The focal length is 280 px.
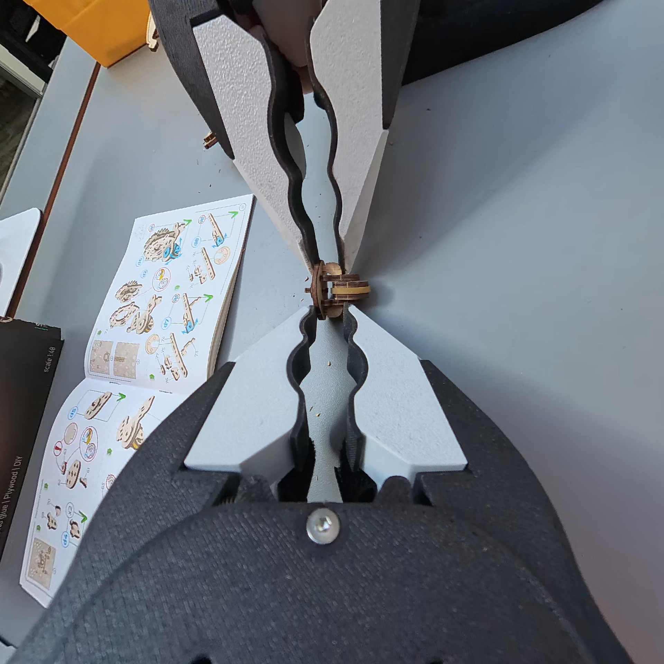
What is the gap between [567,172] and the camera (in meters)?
0.131

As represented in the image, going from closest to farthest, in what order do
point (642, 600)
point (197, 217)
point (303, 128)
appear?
point (642, 600) → point (303, 128) → point (197, 217)

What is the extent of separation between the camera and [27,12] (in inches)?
61.36

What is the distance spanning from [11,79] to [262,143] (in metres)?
5.420

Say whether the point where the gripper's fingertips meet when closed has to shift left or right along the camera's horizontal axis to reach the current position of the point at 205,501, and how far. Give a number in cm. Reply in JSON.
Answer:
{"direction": "left", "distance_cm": 2.5}

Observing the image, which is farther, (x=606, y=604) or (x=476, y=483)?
(x=606, y=604)

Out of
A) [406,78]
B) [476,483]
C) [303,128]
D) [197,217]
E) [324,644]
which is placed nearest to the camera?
[324,644]

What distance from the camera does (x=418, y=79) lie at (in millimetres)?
179

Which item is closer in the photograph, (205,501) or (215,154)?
(205,501)

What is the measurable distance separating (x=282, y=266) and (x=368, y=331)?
98 mm

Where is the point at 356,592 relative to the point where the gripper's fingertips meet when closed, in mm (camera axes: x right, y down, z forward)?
(4, 54, -110)

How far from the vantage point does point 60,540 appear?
0.193m

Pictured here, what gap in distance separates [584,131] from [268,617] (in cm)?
21.0

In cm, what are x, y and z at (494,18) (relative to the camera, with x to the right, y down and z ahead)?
(8.8, -17.0, 15.1)

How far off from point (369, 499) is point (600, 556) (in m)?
0.083

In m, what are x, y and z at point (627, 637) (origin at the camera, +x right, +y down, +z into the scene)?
(0.095, 0.099, 0.090)

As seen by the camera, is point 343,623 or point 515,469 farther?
point 515,469

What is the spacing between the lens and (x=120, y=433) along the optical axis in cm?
18.9

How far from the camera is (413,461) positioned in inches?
2.53

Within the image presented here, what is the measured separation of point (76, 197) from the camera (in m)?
0.334

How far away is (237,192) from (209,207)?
28 mm

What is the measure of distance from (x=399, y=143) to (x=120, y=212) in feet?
0.926

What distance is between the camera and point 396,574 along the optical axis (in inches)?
1.75

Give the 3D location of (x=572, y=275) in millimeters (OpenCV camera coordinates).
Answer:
(104, -24, 120)

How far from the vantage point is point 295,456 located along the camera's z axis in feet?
0.242

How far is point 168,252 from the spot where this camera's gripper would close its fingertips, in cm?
16.8

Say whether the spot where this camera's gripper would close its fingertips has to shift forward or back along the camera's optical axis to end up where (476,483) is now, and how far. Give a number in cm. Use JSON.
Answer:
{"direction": "back", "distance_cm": 9.2}
